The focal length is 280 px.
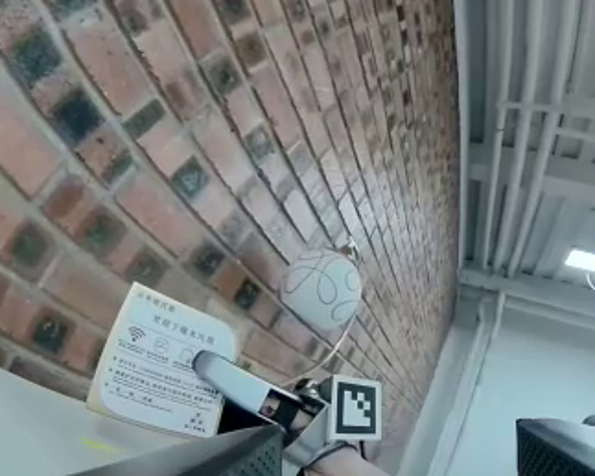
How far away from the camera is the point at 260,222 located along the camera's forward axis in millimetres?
486

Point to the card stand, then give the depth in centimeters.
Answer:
(164, 358), 24.7 centimeters

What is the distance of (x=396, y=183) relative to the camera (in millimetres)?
860

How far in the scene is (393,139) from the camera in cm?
77.7

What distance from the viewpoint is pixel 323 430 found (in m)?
0.217

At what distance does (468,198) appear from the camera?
2019 mm

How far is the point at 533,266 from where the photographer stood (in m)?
2.294

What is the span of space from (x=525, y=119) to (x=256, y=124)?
1509 millimetres

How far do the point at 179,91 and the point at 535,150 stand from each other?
186.2 centimetres

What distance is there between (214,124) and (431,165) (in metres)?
0.990

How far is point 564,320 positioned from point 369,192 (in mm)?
2897

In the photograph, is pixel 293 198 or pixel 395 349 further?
pixel 395 349

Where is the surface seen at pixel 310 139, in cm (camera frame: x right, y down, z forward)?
(1.8, -18.5, 53.2)

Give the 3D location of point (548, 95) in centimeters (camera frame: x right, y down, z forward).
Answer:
(122.0, -84.1, 101.4)

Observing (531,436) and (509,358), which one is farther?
(509,358)

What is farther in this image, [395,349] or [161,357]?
[395,349]

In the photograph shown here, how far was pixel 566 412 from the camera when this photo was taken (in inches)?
58.17

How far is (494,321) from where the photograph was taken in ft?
7.624
